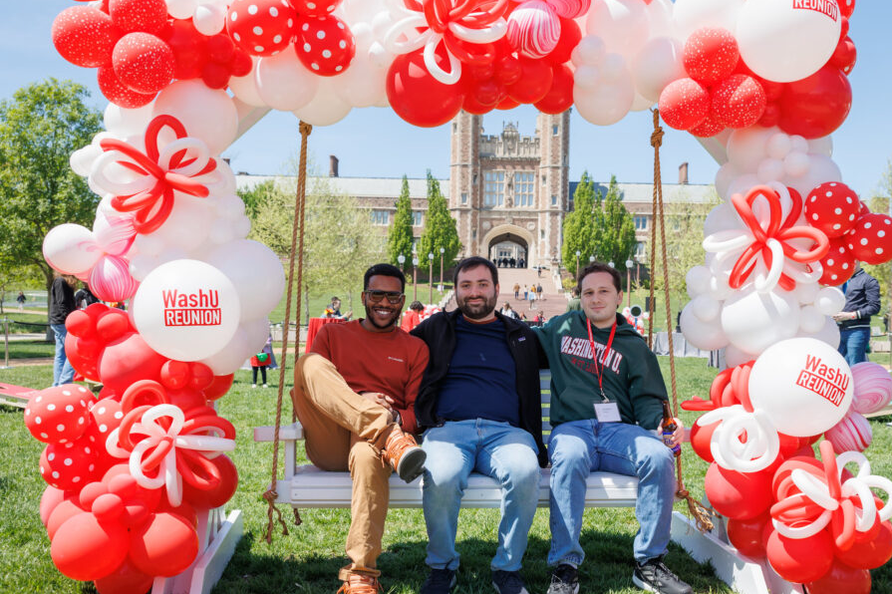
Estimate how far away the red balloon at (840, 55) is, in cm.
324.6
